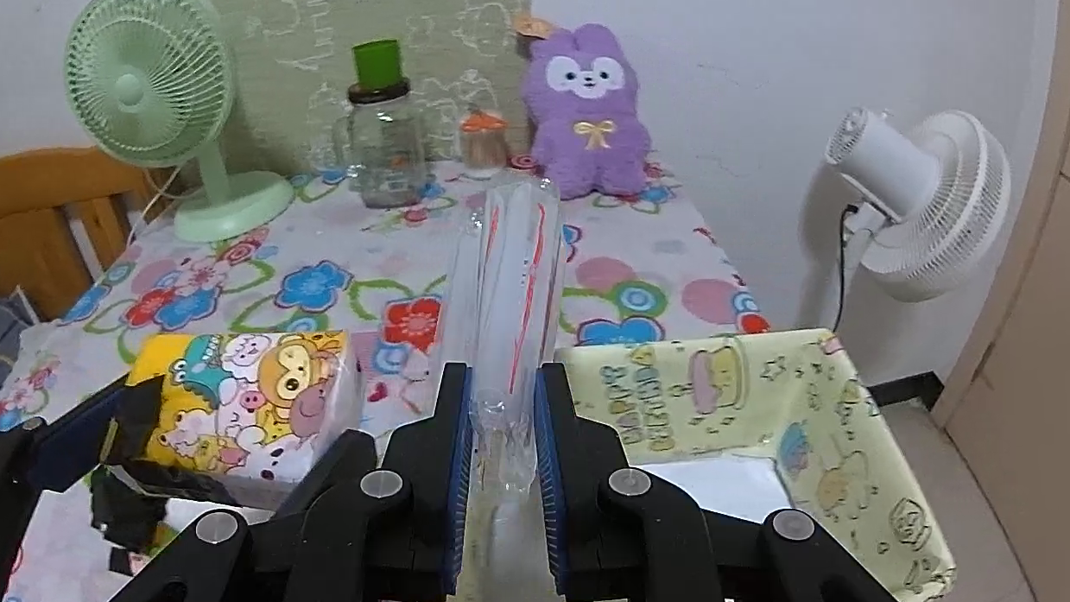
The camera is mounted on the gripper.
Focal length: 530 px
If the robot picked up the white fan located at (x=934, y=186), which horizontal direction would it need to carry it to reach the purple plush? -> Left
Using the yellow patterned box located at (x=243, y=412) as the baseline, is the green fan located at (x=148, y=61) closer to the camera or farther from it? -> Farther
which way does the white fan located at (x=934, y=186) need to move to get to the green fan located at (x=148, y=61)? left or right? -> Left
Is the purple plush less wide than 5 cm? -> No
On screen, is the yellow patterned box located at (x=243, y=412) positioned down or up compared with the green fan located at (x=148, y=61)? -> Down
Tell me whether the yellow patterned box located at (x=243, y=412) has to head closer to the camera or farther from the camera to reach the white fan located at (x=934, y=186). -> Farther
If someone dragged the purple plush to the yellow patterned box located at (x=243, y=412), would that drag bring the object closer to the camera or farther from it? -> Closer
